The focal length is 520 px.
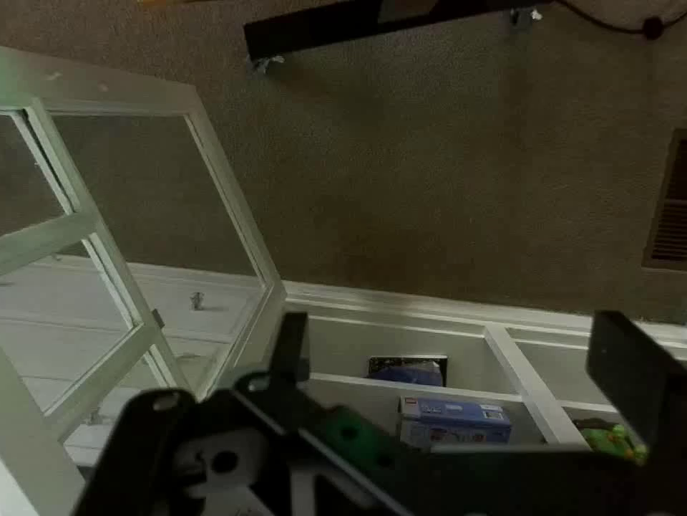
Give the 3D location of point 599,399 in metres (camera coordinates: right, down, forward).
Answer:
(0.632, 0.349, 1.281)

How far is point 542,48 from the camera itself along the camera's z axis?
3.771 feet

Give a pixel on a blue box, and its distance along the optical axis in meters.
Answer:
(454, 418), 0.910 meters

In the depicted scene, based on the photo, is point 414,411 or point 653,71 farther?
point 653,71

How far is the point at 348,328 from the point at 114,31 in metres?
0.848

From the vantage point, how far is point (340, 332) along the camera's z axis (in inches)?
49.83

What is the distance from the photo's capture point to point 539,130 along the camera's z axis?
1200 mm

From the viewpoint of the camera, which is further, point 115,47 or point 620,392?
point 115,47

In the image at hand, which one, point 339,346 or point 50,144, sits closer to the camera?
point 50,144

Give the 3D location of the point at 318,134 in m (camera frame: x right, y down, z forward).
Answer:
(-0.058, -0.285, 1.215)

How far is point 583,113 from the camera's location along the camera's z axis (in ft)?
3.891

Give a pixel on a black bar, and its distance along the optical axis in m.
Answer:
[350, 25], 1.012 m

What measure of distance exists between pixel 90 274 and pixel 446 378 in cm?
95.0

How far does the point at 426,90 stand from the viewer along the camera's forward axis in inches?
46.47

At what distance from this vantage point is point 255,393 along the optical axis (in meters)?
0.112

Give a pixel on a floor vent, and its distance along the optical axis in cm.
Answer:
[685,201], 124.1 cm

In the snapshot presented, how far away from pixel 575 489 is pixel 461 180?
1198mm

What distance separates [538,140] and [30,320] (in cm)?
109.4

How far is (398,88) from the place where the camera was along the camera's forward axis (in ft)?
3.875

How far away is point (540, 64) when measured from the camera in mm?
1159
